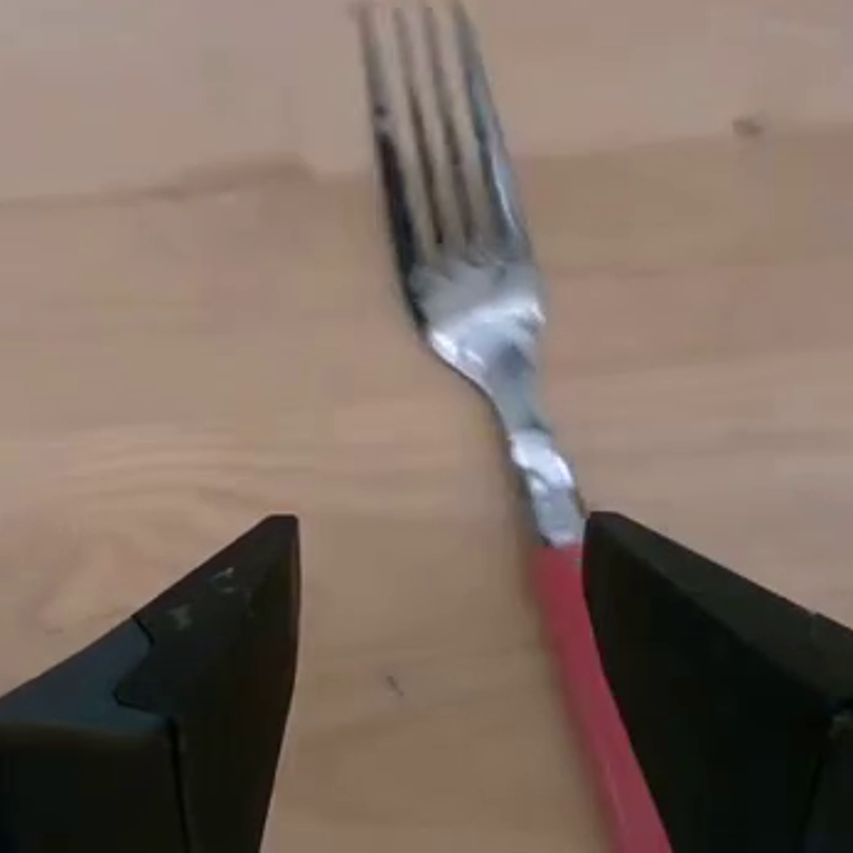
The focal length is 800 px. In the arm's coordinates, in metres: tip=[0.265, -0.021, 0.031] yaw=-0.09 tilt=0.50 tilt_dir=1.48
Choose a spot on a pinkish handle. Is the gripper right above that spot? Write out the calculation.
Pinkish handle: pixel (559, 561)
Going straight down, the gripper lands at: (413, 552)
Error right in the image ≈ 0.028 m
Error up in the image ≈ -0.001 m
Image right, in the arm's axes = (cos(yaw), sin(yaw)) = (cos(-0.09), sin(-0.09)) = (0.996, -0.090)
Image up, in the arm's axes = (-sin(yaw), cos(yaw)) = (0.090, 0.996)
Move = error right × image right + error up × image up = 0.028 × (0.996, -0.090) + (-0.001) × (0.090, 0.996) = (0.028, -0.004) m
Goal = tip + move = (0.265, -0.021) + (0.028, -0.004) = (0.293, -0.025) m
Length of the move = √(0.028² + (-0.004)²) = 0.028 m
Lined up (within 0.02 m)? 0.028 ≥ 0.02, so no
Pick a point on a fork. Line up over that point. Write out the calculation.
Fork: pixel (455, 212)
Going straight down, the gripper lands at: (413, 552)
Error right in the image ≈ 0.010 m
Error up in the image ≈ 0.069 m
Image right, in the arm's axes = (cos(yaw), sin(yaw)) = (cos(-0.09), sin(-0.09)) = (0.996, -0.090)
Image up, in the arm's axes = (-sin(yaw), cos(yaw)) = (0.090, 0.996)
Move = error right × image right + error up × image up = 0.010 × (0.996, -0.090) + 0.069 × (0.090, 0.996) = (0.016, 0.068) m
Goal = tip + move = (0.265, -0.021) + (0.016, 0.068) = (0.281, 0.047) m
Length of the move = √(0.016² + 0.068²) = 0.070 m
Lined up before the move (within 0.02 m)? 0.070 ≥ 0.02, so no
